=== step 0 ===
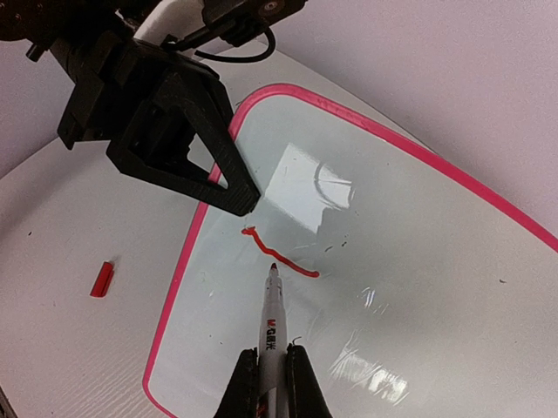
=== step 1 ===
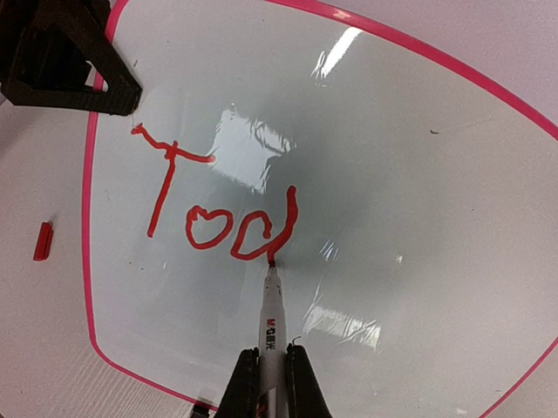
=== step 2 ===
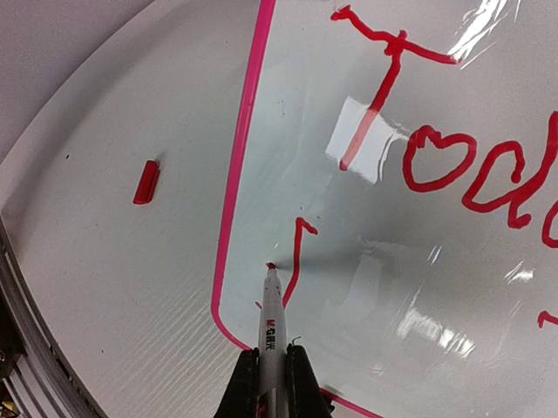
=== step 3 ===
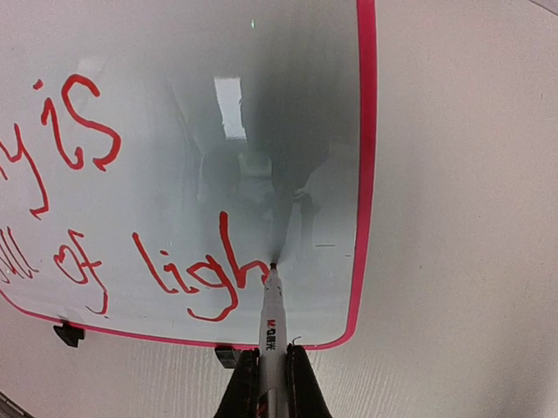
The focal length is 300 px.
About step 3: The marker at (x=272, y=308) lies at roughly 11.4 cm from the camera.
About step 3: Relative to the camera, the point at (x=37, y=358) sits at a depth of 24.7 cm.
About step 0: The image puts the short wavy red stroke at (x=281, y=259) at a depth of 16.2 cm.
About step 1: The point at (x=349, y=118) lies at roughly 12.7 cm from the camera.
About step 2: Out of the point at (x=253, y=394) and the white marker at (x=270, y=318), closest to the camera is the point at (x=253, y=394).
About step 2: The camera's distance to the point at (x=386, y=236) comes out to 11.6 cm.
